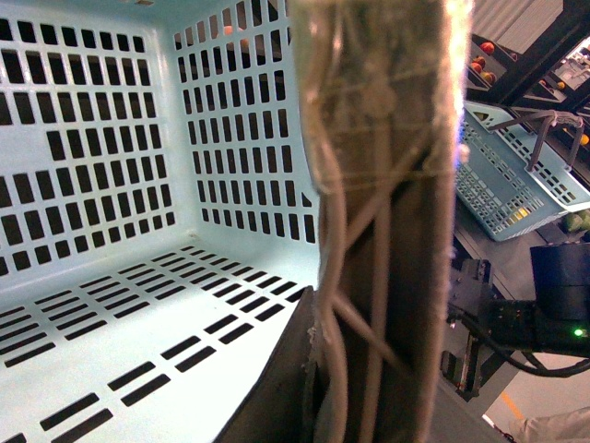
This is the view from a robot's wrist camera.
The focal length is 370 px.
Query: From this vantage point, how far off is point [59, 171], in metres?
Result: Estimated at 0.270 m.
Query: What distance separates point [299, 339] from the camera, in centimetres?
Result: It's about 8.0 cm away.
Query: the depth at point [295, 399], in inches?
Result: 2.7 in.
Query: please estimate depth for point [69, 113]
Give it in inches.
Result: The camera is 10.5 in from point [69, 113].
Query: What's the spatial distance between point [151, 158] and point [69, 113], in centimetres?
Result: Roughly 7.0 cm.
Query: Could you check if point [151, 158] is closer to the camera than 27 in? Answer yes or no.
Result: yes
